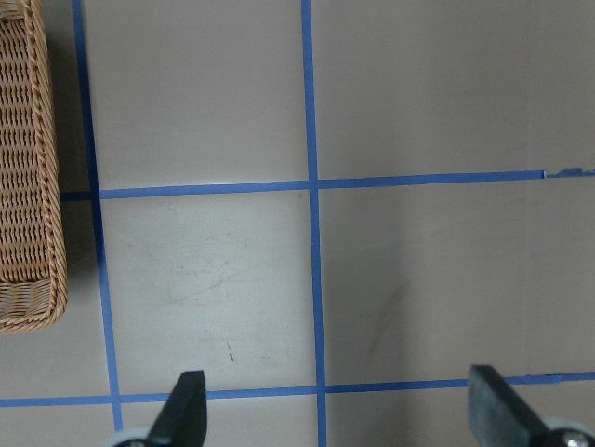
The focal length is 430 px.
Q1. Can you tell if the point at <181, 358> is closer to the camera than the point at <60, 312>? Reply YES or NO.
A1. NO.

